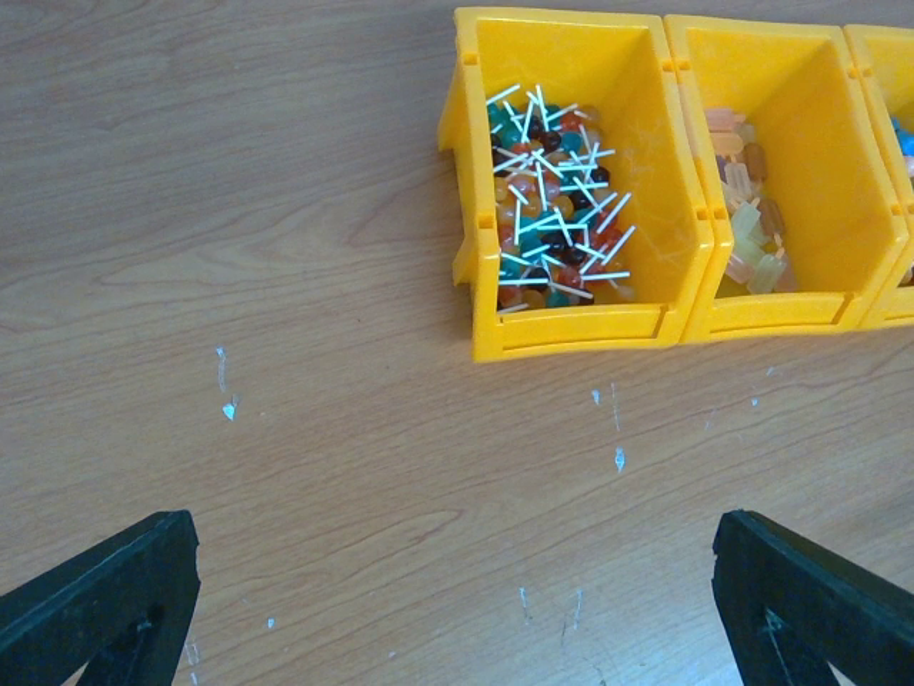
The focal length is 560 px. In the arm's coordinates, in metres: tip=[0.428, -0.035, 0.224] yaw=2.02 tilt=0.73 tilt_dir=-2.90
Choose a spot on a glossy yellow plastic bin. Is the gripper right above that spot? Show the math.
Glossy yellow plastic bin: pixel (786, 75)
Where the gripper would land: (385, 518)
Offset right in the image ≈ 0.243 m
Offset up in the image ≈ 0.269 m
Image right, in the arm's axes = (cos(yaw), sin(yaw)) = (cos(2.02), sin(2.02)) = (-0.434, 0.901)
Image up, in the arm's axes = (-sin(yaw), cos(yaw)) = (-0.901, -0.434)
Move = offset right × image right + offset up × image up = 0.243 × (-0.434, 0.901) + 0.269 × (-0.901, -0.434) = (-0.348, 0.102) m
Goal = tip + move = (0.428, -0.035) + (-0.348, 0.102) = (0.080, 0.067) m
Distance to move = √((-0.348)² + 0.102²) = 0.363 m
Lined up (within 0.02 m)? 0.363 ≥ 0.02, so no
